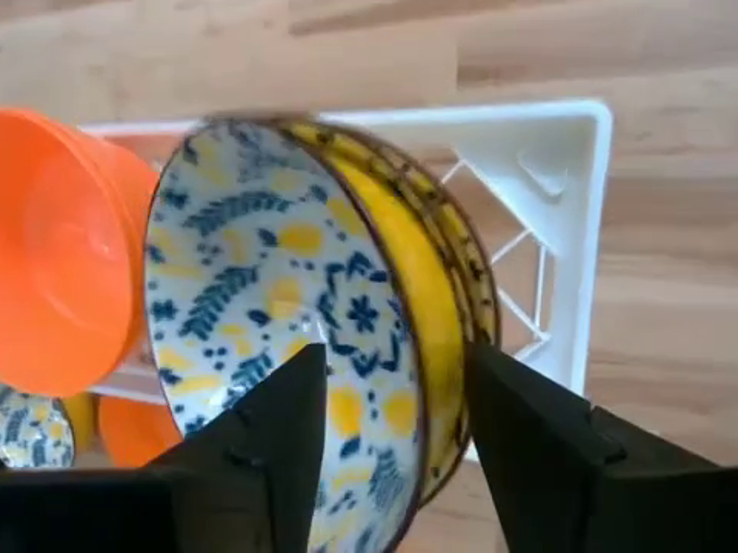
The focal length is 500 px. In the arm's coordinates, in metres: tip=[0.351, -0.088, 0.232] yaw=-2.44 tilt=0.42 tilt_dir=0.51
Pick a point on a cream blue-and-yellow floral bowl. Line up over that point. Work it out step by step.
Cream blue-and-yellow floral bowl: pixel (232, 198)
Spot straight below the gripper: (522, 213)
Error right in the picture ≈ -0.065 m
Error up in the picture ≈ 0.029 m
Picture right, in the arm's axes = (cos(yaw), sin(yaw)) = (cos(-2.44), sin(-2.44)) = (-0.764, -0.645)
Picture up, in the arm's axes = (-sin(yaw), cos(yaw)) = (0.645, -0.764)
Move = error right × picture right + error up × picture up = -0.065 × (-0.764, -0.645) + 0.029 × (0.645, -0.764) = (0.068, 0.020) m
New position = tip + move = (0.351, -0.088) + (0.068, 0.020) = (0.419, -0.068) m
Distance to move = √(0.068² + 0.020²) = 0.071 m
Already lined up (within 0.02 m)? 0.071 ≥ 0.02, so no
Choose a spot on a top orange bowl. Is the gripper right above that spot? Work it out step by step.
Top orange bowl: pixel (25, 237)
Spot straight below the gripper: (522, 213)
Error right in the picture ≈ -0.210 m
Error up in the picture ≈ -0.001 m
Picture right, in the arm's axes = (cos(yaw), sin(yaw)) = (cos(-2.44), sin(-2.44)) = (-0.764, -0.645)
Picture up, in the arm's axes = (-sin(yaw), cos(yaw)) = (0.645, -0.764)
Move = error right × picture right + error up × picture up = -0.210 × (-0.764, -0.645) + (-0.001) × (0.645, -0.764) = (0.160, 0.136) m
New position = tip + move = (0.351, -0.088) + (0.160, 0.136) = (0.511, 0.048) m
Distance to move = √(0.160² + 0.136²) = 0.210 m
Lined up (within 0.02 m)? 0.210 ≥ 0.02, so no
